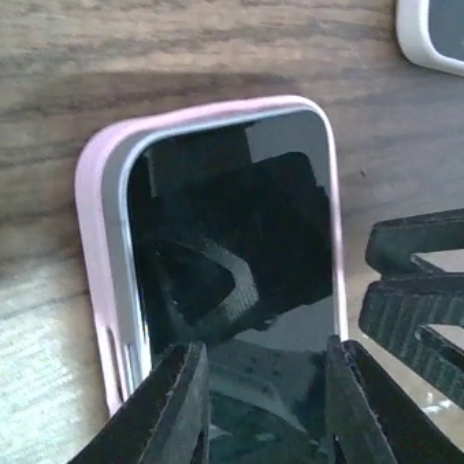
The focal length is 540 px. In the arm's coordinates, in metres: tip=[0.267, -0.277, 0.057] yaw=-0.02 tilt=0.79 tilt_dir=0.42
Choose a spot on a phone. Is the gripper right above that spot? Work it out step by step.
Phone: at (208, 207)
Going straight down, the gripper lands at: (177, 327)
Offset right in the picture ≈ 0.009 m
Offset up in the picture ≈ 0.025 m
Picture right, in the arm's axes = (cos(yaw), sin(yaw)) = (cos(-0.02), sin(-0.02)) = (1.000, -0.020)
Picture up, in the arm's axes = (-sin(yaw), cos(yaw)) = (0.020, 1.000)
Move = offset right · picture right + offset up · picture up = 0.009 · (1.000, -0.020) + 0.025 · (0.020, 1.000) = (0.009, 0.025) m
New position = tip + move = (0.267, -0.277) + (0.009, 0.025) = (0.276, -0.252) m
Distance to move = √(0.009² + 0.025²) = 0.027 m
Lined up (within 0.02 m)? 0.027 ≥ 0.02, so no
